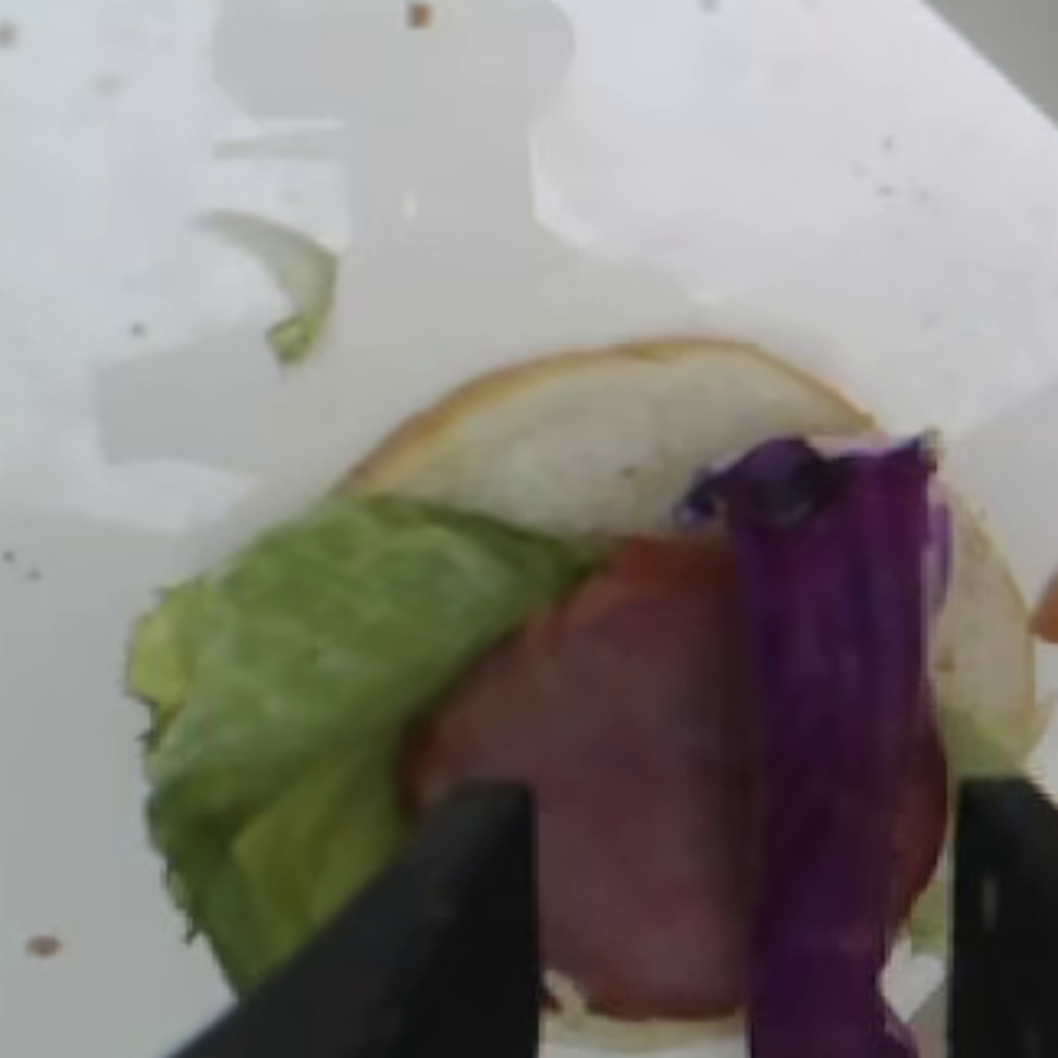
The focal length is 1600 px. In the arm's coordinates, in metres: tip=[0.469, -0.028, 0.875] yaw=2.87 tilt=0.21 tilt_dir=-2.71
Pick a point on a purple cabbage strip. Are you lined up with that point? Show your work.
Purple cabbage strip: at (840, 537)
Where the gripper would land: (665, 670)
Error right in the image: about 0.018 m
Error up in the image: about 0.015 m
Image right, in the arm's axes = (cos(yaw), sin(yaw)) = (cos(2.87), sin(2.87)) = (-0.963, 0.268)
Image up, in the arm's axes = (-sin(yaw), cos(yaw)) = (-0.268, -0.963)
Move = error right * image right + error up * image up = 0.018 * (-0.963, 0.268) + 0.015 * (-0.268, -0.963) = (-0.021, -0.010) m
Goal = tip + move = (0.469, -0.028) + (-0.021, -0.010) = (0.448, -0.038) m
Length of the move = sqrt((-0.021)^2 + (-0.010)^2) = 0.023 m
Lined up (within 0.02 m)? 0.023 >= 0.02, so no
